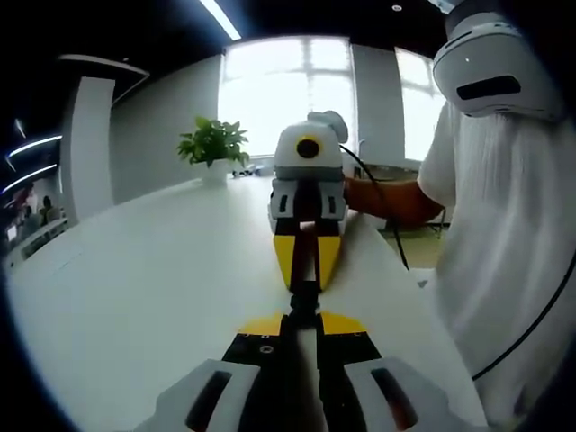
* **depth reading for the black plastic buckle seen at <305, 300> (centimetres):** 13.5
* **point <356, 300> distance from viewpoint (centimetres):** 14.6
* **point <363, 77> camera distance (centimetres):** 173.4
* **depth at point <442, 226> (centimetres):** 216.1
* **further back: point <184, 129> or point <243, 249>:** point <184, 129>
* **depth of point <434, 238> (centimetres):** 202.7
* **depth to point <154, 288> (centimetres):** 15.4
